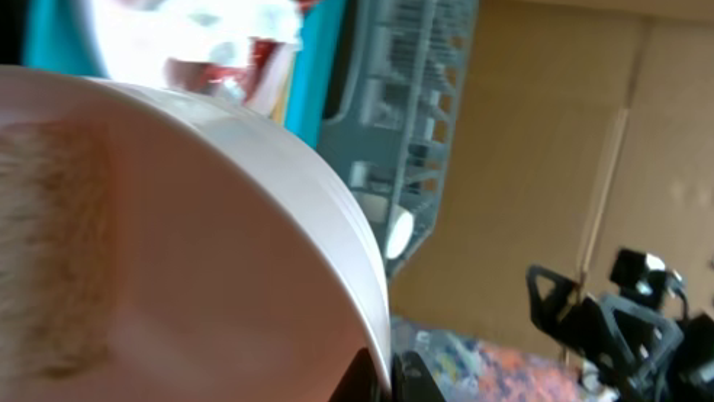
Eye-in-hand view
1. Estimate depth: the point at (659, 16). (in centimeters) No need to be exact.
About 89 centimeters from the camera.
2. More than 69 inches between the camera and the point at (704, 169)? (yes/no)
No.
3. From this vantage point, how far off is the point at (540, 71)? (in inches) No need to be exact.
Somewhere near 39 inches.
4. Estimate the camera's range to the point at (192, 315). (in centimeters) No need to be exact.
It's roughly 14 centimeters from the lens.
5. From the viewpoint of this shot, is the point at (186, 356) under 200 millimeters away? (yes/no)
Yes.
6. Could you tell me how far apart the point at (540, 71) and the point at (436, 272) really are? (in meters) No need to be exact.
About 0.50 meters apart.
